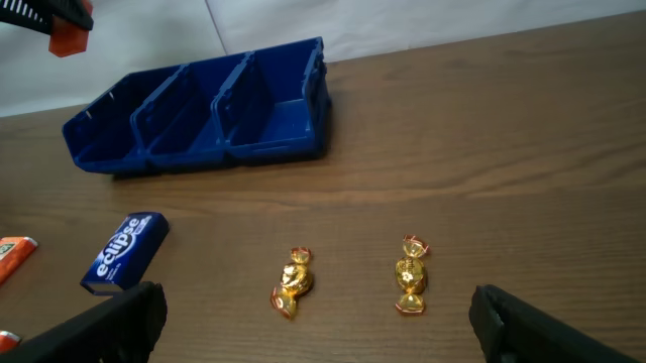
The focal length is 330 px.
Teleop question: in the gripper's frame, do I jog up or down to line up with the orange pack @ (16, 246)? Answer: down
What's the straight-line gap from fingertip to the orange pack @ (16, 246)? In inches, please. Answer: 15.7 inches
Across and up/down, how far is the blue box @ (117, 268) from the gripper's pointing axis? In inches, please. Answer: 6.8 inches to the left, 4.6 inches down
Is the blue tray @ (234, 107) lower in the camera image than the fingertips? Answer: no
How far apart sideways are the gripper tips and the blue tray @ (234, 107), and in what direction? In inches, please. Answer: 4.0 inches to the left
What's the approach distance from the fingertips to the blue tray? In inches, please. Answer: 11.5 inches
